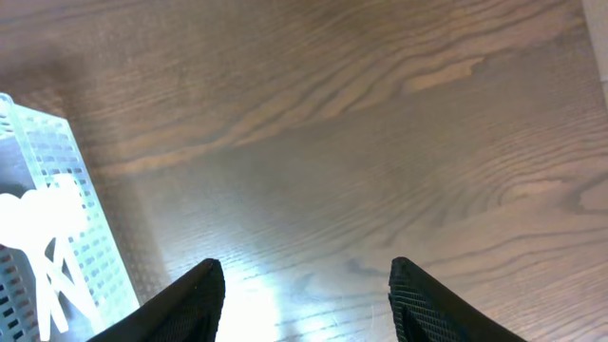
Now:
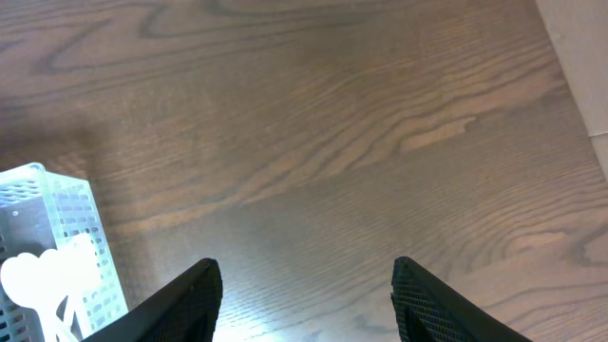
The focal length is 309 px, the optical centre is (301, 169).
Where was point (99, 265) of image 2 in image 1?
[84, 206]
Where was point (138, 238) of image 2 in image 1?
[124, 181]
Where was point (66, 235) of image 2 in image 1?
[44, 173]
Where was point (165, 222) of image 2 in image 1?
[153, 165]
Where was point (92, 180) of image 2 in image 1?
[71, 119]
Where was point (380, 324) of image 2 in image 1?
[372, 267]
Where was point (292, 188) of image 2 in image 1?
[285, 130]
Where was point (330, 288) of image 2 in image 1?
[323, 232]
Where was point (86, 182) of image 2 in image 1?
[65, 121]
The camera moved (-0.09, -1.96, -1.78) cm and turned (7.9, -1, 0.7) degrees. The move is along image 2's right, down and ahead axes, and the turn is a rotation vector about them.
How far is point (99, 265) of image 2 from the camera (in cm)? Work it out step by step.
Same point in image 1: (84, 206)
Lens distortion: small
Without the rotation = (84, 206) rotated by (-7.9, 1, -0.7) degrees = (87, 252)
Shift in y = 252 − 265 = -13 px
Pixels from centre = 252 − 169 = 83 px
Depth = (focal length × move down − pixels from centre × move ahead) ÷ shift = (309 × (-1.96) − 83 × (-1.78)) ÷ (-13) = (-605.64 − (-147.74)) ÷ (-13) = -457.9 ÷ (-13) = 35.2 cm
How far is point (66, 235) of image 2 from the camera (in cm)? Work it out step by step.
Same point in image 1: (44, 173)
Lens distortion: small
Without the rotation = (44, 173) rotated by (-7.9, 1, -0.7) degrees = (50, 219)
Shift in x = 50 − 66 = -16 px
Pixels from centre = 50 − 301 = -251 px
Depth = (focal length × move right − pixels from centre × move ahead) ÷ shift = (309 × (-0.09) − (-251) × (-1.78)) ÷ (-16) = (-27.81 − 446.78) ÷ (-16) = -474.59 ÷ (-16) = 29.7 cm
